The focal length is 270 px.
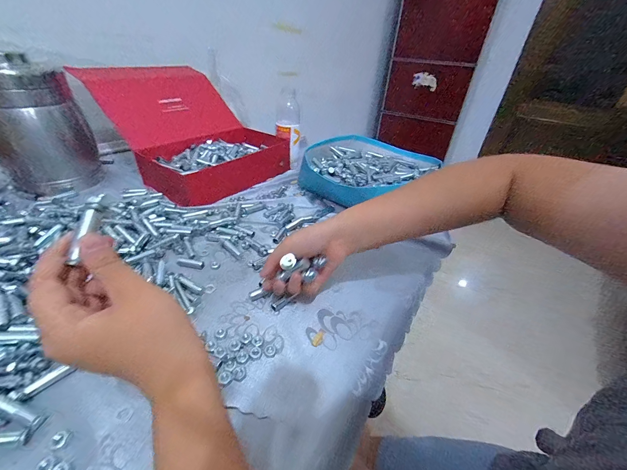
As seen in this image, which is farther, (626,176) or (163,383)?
(626,176)

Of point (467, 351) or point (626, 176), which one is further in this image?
point (467, 351)

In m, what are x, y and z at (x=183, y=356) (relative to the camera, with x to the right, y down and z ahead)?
(-0.087, 0.082, 0.180)

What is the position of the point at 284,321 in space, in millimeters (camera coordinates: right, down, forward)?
(-36, 108, 336)

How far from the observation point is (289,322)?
335mm

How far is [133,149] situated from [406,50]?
1891 millimetres

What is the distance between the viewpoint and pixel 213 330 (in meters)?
0.317

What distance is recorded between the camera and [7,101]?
445 mm

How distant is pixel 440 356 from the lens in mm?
1154

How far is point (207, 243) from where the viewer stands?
0.447m

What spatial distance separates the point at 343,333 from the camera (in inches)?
12.89

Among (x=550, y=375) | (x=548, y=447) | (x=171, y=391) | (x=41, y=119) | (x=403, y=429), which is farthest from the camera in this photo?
(x=550, y=375)

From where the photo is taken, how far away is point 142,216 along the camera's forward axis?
18.10 inches

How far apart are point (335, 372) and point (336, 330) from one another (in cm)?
5.3

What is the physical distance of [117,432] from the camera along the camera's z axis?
23.4 centimetres

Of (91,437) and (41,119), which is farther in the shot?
(41,119)

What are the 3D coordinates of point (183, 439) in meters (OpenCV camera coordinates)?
(-0.076, 0.120, 0.159)

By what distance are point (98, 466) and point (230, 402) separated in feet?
0.340

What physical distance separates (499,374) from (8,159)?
1.622m

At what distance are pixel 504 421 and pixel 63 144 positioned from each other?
1513 millimetres

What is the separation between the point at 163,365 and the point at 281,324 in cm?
17.1

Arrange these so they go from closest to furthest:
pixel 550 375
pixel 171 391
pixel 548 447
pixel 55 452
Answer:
1. pixel 171 391
2. pixel 55 452
3. pixel 548 447
4. pixel 550 375

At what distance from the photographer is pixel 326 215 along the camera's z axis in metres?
0.539
